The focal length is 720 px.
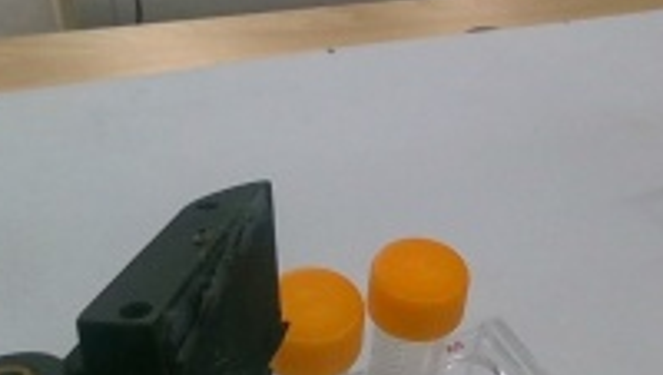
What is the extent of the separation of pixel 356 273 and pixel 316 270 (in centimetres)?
17.4

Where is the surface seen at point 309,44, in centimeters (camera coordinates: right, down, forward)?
(-1.3, -10.0, 52.3)

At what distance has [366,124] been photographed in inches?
16.23

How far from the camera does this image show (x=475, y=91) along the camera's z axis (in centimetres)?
45.1

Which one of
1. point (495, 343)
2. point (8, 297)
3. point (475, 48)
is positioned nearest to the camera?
point (495, 343)

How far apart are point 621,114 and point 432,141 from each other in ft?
0.447

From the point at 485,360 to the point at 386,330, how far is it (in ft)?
0.192

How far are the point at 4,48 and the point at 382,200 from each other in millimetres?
278

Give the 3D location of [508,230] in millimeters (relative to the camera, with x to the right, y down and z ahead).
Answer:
(88, 21, 347)

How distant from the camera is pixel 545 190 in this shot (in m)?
0.375

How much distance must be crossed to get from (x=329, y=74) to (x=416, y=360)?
31.9 centimetres

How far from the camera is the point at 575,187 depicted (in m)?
0.379

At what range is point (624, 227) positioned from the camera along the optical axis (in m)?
0.354

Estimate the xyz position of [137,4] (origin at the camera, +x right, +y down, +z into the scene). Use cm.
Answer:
(-39.7, -38.1, 160.7)

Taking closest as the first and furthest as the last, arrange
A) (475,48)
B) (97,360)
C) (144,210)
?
(97,360)
(144,210)
(475,48)

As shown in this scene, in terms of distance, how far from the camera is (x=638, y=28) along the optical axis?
21.63 inches

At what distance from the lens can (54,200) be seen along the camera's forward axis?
1.133 ft

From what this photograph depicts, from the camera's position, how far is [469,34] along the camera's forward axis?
0.514 meters

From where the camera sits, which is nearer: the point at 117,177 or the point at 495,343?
the point at 495,343

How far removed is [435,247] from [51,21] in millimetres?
1971

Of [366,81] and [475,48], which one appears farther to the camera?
[475,48]

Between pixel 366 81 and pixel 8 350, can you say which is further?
pixel 366 81

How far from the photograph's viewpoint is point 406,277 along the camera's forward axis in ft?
0.481
